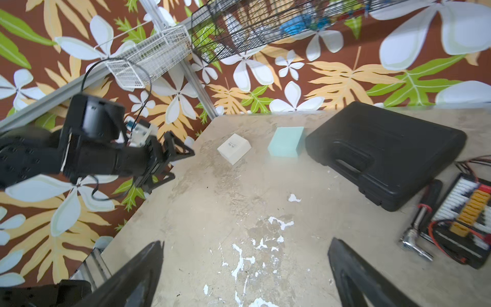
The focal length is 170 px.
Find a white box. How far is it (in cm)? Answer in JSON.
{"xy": [236, 146], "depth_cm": 61.8}
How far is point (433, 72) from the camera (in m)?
0.424
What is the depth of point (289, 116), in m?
0.668
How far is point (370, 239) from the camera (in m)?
0.315
